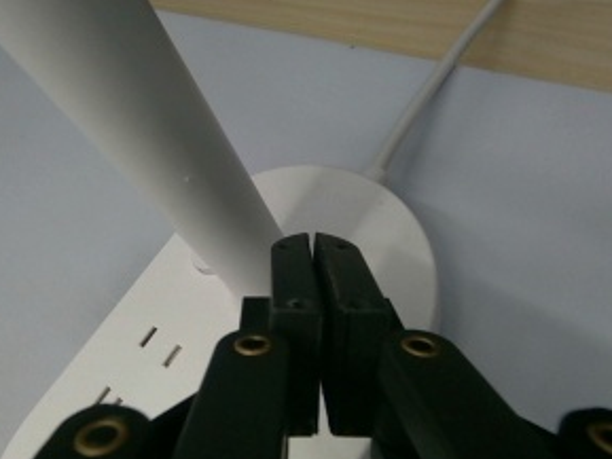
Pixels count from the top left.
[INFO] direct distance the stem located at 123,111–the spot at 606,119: 181 millimeters.
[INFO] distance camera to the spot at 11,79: 334 millimeters.
